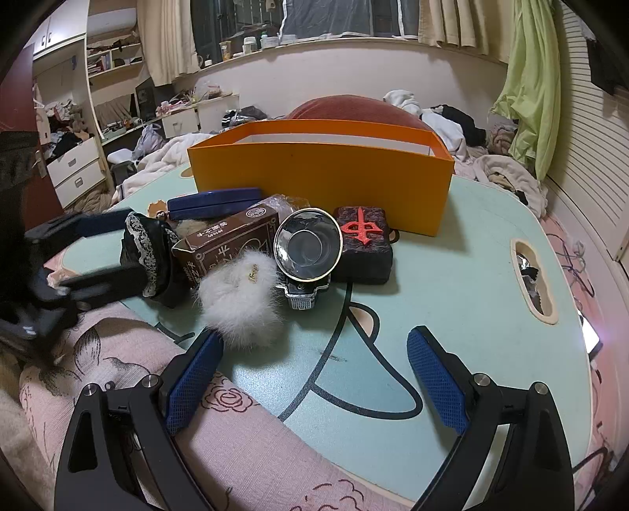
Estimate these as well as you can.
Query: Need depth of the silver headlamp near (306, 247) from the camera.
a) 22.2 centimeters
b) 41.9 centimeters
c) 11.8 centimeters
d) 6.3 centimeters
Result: c
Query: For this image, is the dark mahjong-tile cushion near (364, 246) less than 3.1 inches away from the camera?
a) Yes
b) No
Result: b
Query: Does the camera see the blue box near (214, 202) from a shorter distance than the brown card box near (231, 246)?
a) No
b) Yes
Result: a
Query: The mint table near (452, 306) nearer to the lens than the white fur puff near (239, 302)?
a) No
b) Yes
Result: a
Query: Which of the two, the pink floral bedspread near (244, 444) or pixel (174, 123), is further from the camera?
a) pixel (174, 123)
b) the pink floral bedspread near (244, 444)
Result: a
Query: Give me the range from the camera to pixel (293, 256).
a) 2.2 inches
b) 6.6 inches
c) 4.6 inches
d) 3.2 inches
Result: c
